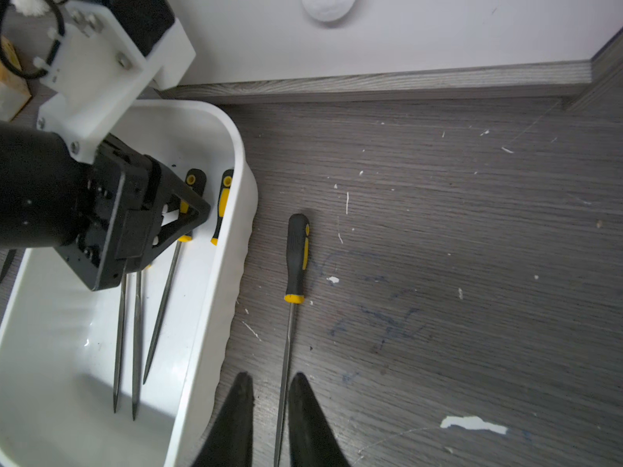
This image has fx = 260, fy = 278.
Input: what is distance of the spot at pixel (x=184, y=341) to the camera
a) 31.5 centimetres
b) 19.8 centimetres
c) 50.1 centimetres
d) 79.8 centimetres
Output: b
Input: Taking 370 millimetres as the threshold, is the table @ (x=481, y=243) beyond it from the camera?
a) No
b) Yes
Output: a
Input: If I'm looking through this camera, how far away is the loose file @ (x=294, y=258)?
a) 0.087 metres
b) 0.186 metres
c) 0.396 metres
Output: b
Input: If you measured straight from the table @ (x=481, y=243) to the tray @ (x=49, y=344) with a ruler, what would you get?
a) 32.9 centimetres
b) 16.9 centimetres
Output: a
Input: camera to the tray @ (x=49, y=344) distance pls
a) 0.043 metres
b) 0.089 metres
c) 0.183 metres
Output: c
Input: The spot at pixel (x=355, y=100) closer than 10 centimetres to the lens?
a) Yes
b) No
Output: b
